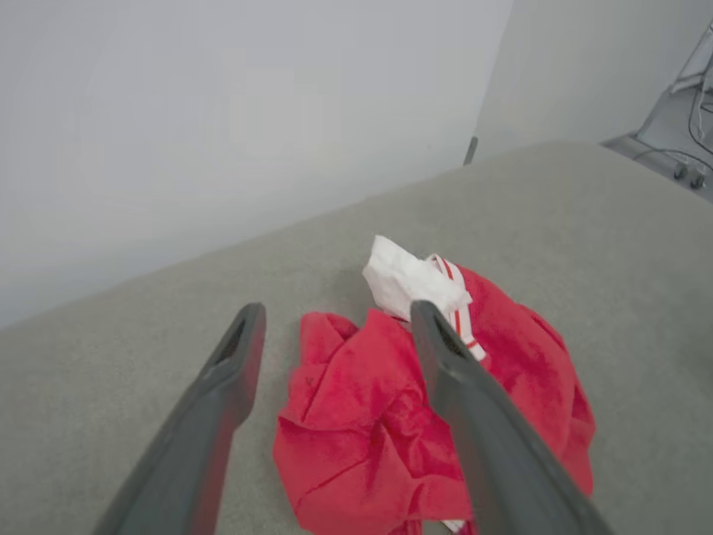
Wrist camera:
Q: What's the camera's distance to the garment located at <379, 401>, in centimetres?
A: about 23.9 centimetres
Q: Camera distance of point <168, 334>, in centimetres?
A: about 33.0 centimetres
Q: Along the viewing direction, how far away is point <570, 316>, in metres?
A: about 0.376 metres
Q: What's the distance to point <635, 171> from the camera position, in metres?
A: about 0.611 metres
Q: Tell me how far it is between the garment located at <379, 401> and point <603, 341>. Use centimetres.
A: about 25.5 centimetres
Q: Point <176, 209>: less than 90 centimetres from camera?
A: yes
